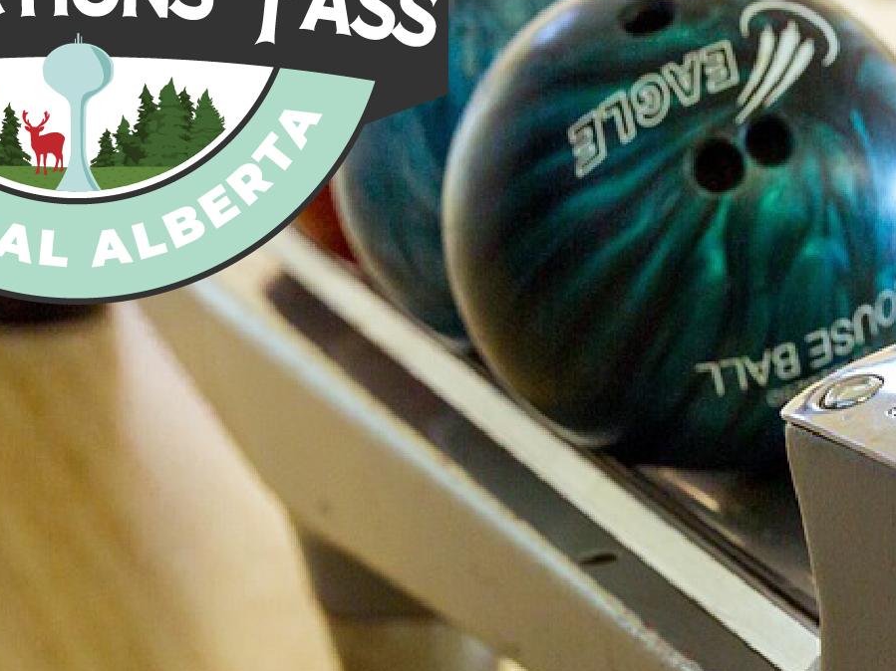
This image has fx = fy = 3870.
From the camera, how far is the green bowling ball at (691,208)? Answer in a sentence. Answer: From the lens, the green bowling ball at (691,208) is about 67.1 in away.
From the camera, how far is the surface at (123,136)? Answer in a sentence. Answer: From the lens, the surface at (123,136) is about 59.0 in away.
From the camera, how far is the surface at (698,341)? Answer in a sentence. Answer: From the lens, the surface at (698,341) is about 67.3 in away.
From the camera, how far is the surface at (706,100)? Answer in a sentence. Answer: From the lens, the surface at (706,100) is about 67.7 in away.
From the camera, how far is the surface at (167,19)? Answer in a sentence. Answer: From the lens, the surface at (167,19) is about 58.9 in away.
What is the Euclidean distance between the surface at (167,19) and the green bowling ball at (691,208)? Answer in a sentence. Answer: The surface at (167,19) and the green bowling ball at (691,208) sit about 11.3 in from each other.
